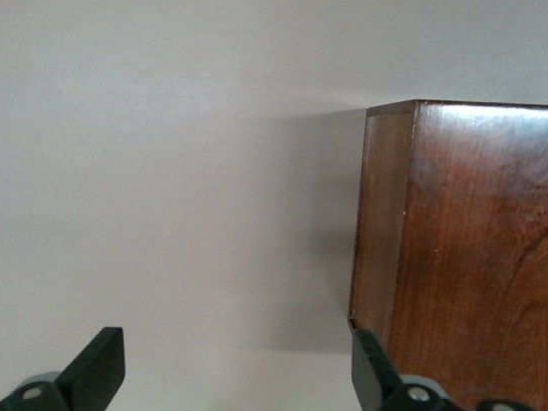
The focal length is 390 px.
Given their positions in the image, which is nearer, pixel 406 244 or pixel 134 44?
pixel 406 244

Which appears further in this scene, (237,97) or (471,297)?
(237,97)

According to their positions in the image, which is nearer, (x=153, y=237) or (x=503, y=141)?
(x=503, y=141)

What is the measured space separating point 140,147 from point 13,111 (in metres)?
0.206

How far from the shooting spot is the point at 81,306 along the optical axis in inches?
25.81

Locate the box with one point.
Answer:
(480, 260)

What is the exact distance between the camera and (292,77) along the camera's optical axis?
0.580 m

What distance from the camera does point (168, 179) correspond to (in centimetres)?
61.2

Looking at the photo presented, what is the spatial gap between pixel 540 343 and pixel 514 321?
4.0 centimetres

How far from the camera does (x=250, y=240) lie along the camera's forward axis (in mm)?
631

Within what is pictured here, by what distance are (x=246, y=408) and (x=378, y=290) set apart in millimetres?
378

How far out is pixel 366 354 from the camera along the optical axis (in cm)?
13.1

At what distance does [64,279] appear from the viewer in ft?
2.118

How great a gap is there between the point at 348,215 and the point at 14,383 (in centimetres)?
66.6

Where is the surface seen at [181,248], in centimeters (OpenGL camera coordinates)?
(-15.2, -7.0, -63.4)

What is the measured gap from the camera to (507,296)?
42.1cm

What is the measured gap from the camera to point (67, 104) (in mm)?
588

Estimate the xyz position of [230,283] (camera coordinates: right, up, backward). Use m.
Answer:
(-0.073, -0.129, -0.646)
